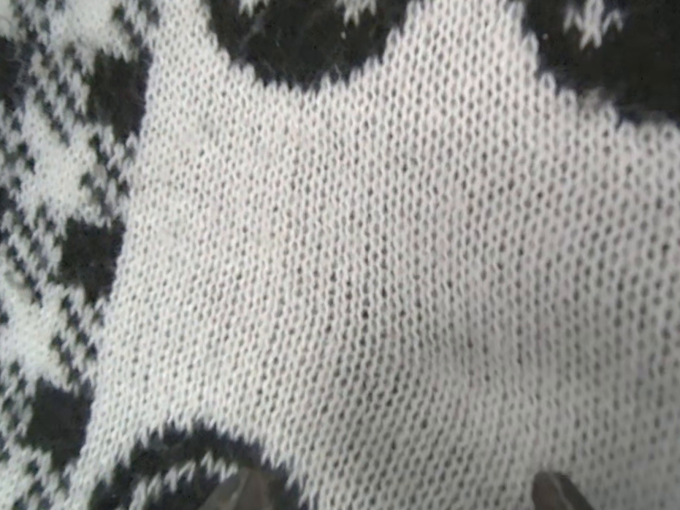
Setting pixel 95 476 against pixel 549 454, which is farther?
pixel 95 476

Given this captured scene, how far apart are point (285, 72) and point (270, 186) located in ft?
0.09

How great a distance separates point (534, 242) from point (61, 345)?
0.13 meters

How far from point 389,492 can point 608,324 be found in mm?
57

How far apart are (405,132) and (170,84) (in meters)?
0.07

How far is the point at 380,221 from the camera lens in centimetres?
11.3

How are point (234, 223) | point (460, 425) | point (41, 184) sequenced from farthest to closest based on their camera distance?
point (41, 184) → point (234, 223) → point (460, 425)

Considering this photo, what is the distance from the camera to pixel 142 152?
0.14 metres

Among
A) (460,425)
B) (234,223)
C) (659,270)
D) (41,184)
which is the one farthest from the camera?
(41,184)

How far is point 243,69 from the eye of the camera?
0.424ft

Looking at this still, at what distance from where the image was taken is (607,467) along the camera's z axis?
89mm

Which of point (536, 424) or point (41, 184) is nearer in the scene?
point (536, 424)

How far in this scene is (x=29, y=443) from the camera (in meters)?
0.15

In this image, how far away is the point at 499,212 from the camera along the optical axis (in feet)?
0.33

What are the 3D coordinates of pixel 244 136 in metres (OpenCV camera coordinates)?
(-0.024, -0.029, 0.129)

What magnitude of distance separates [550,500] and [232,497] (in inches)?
2.16

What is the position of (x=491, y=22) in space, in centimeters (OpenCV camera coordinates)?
(3.3, -4.7, 10.0)

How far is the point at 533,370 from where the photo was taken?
9.8cm

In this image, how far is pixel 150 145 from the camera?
0.465 feet

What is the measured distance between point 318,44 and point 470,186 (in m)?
0.05

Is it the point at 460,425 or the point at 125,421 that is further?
the point at 125,421

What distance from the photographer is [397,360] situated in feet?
0.37

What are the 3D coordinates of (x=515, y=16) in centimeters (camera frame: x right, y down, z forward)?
(3.8, -4.8, 9.8)
